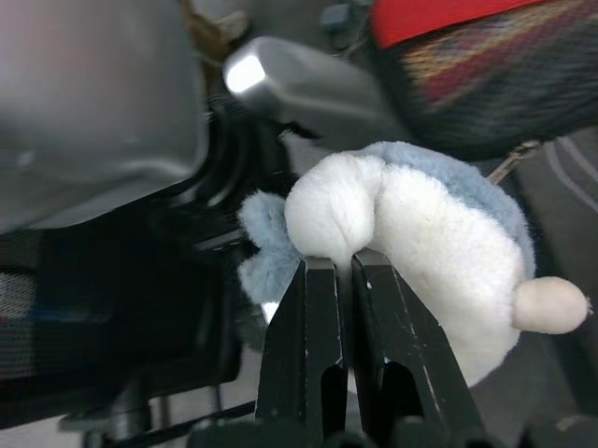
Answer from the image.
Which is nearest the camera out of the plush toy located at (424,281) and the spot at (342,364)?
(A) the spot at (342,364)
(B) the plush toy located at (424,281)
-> (A)
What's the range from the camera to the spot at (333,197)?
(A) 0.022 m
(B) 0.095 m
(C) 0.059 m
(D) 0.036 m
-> (B)
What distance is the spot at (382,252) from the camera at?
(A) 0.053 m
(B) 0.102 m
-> (B)
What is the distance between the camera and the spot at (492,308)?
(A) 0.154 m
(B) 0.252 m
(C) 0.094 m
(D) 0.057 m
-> (C)
